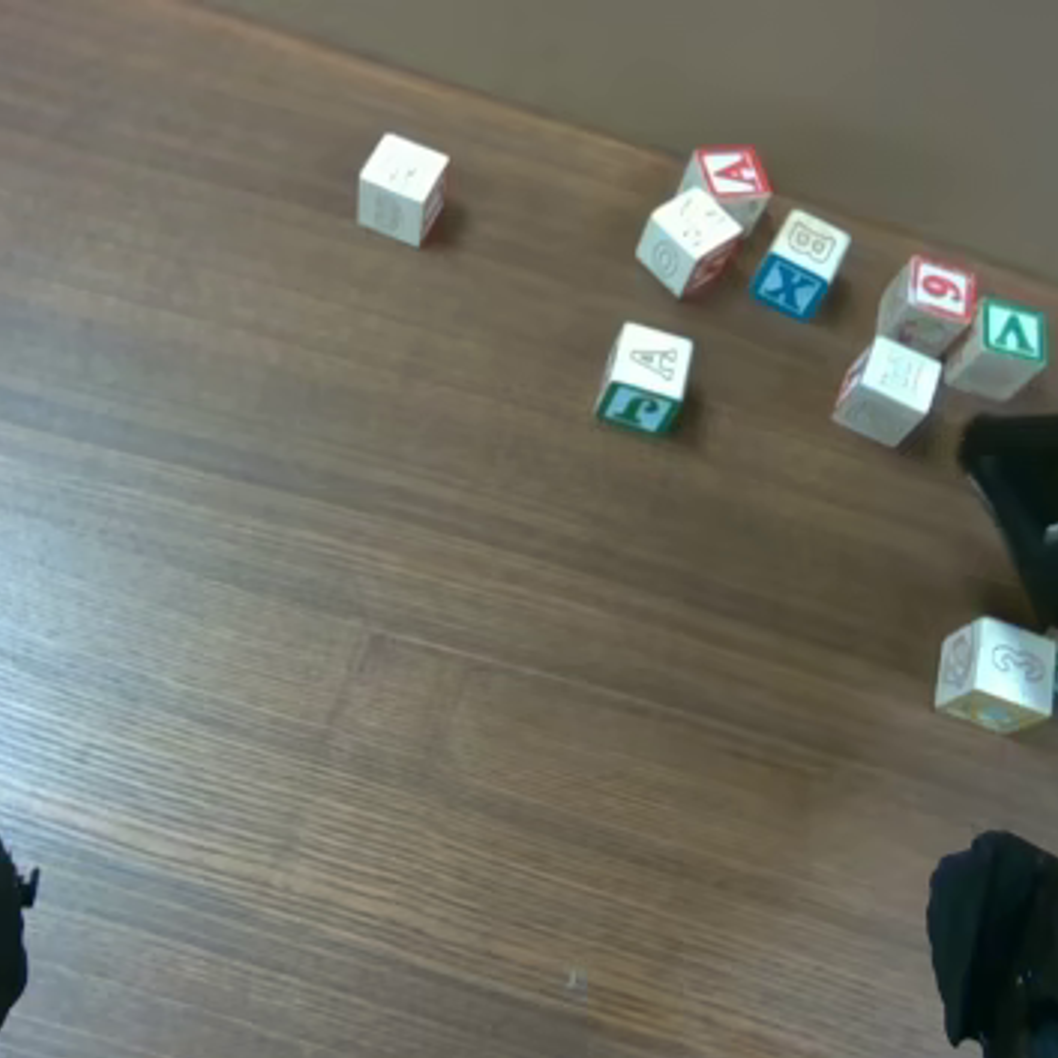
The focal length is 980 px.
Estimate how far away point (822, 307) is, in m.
0.456
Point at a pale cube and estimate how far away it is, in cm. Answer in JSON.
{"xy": [888, 391], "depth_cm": 40.3}
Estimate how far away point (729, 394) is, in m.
0.428
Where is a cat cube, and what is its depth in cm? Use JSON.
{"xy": [687, 244], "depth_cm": 42.3}
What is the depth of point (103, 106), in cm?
45.0
